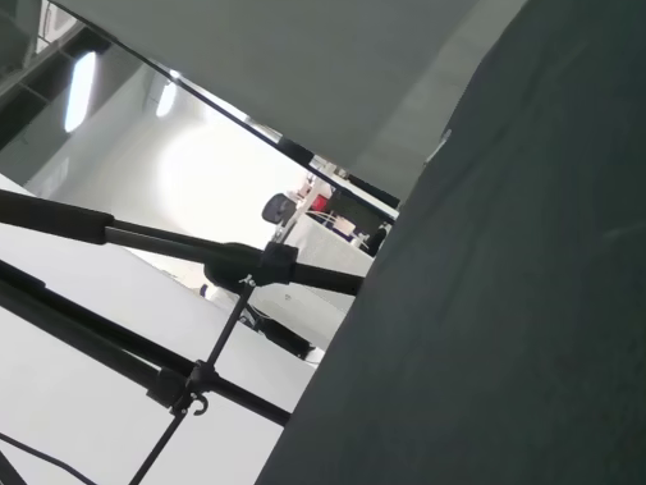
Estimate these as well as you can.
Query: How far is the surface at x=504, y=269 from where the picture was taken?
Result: 32.2 centimeters
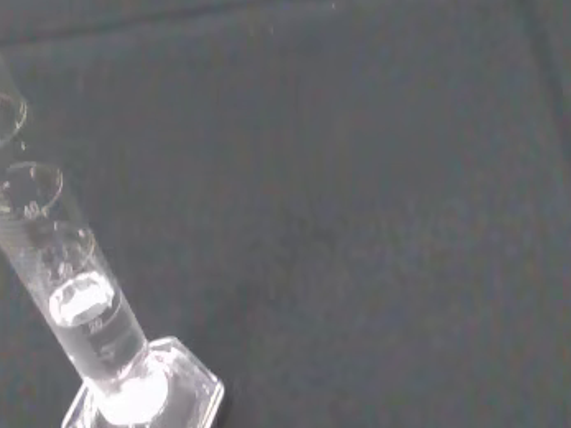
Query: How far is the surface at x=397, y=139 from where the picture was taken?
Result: 45.6 centimeters
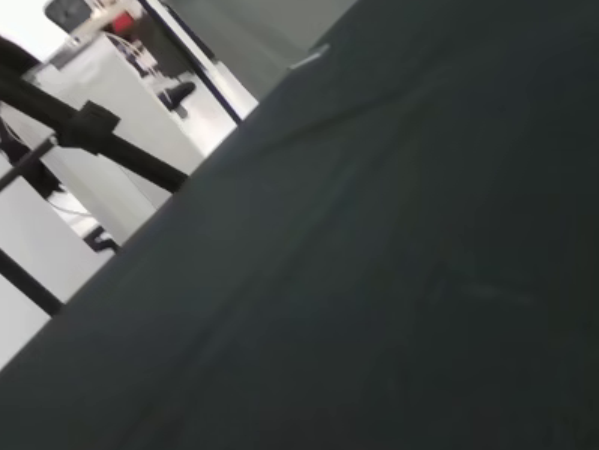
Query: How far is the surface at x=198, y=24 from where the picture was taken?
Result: 245.2 centimeters
